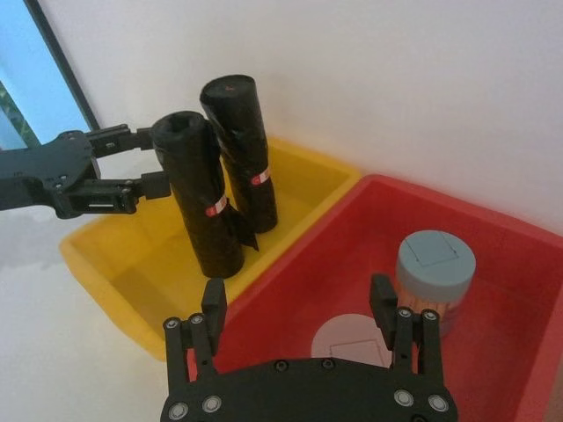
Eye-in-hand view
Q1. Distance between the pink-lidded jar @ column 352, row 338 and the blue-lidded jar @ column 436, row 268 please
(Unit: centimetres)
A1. Roughly 8 centimetres in a straight line.

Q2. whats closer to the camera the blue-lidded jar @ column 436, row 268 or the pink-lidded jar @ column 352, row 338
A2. I'd say the pink-lidded jar.

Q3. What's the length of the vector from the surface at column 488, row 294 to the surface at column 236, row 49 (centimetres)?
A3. Roughly 34 centimetres.

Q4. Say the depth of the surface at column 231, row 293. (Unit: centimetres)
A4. Approximately 25 centimetres.

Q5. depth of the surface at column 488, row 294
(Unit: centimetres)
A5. Estimated at 29 centimetres.

